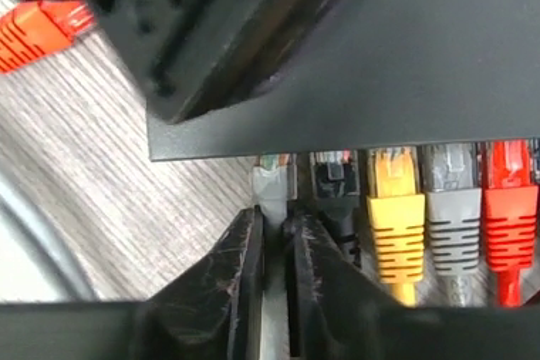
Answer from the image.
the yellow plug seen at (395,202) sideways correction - Right 2.8 centimeters
